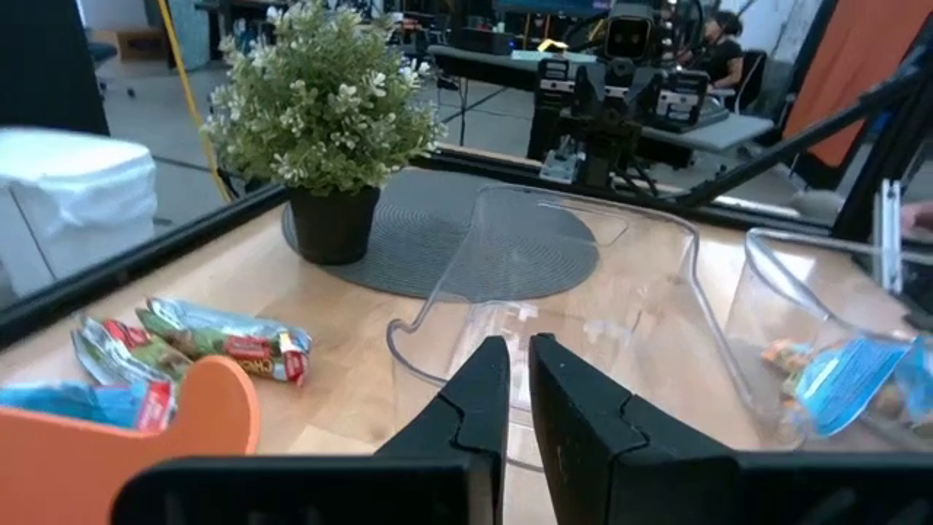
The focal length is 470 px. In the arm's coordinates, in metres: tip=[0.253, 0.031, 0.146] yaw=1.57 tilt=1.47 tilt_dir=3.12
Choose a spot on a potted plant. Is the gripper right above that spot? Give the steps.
Potted plant: pixel (327, 124)
Where the gripper would land: below the picture
Error right in the picture ≈ -0.122 m
Error up in the picture ≈ 0.291 m
Picture right, in the arm's axes = (cos(yaw), sin(yaw)) = (cos(1.57), sin(1.57)) = (0.001, 1.000)
Picture up, in the arm's axes = (-sin(yaw), cos(yaw)) = (-1.000, 0.001)
Move = error right × picture right + error up × picture up = -0.122 × (0.001, 1.000) + 0.291 × (-1.000, 0.001) = (-0.291, -0.122) m
Goal = tip + move = (0.253, 0.031) + (-0.291, -0.122) = (-0.038, -0.091) m
Length of the move = √((-0.291)² + (-0.122)²) = 0.316 m
Lined up (within 0.02 m)? 0.316 ≥ 0.02, so no
